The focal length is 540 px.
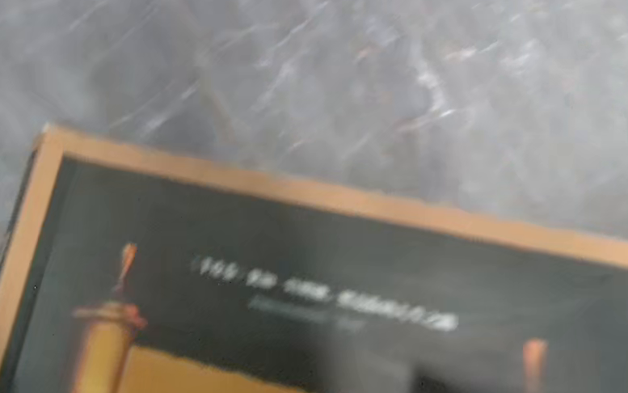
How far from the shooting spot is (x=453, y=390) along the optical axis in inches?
4.58

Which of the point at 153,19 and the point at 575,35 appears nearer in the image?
the point at 153,19

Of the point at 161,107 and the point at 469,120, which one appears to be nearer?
the point at 161,107

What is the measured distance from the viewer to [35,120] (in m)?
0.135

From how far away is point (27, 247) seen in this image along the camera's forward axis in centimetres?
11.7

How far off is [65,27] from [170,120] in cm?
4.0

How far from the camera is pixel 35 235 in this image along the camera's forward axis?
0.118 m

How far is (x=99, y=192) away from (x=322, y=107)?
9.6 centimetres

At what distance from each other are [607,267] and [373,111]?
0.336 feet

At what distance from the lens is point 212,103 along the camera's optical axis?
0.169 meters

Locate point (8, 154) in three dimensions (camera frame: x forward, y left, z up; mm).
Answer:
(130, 80, 10)

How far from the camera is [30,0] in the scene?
0.137 metres

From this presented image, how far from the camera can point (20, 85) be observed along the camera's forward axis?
5.25 inches

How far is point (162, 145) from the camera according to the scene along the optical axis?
0.157m

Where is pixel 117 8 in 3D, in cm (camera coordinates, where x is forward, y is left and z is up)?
(15.3, 6.0, 5.4)

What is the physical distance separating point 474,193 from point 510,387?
12.8cm

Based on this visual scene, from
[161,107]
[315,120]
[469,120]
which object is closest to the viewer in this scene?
[161,107]
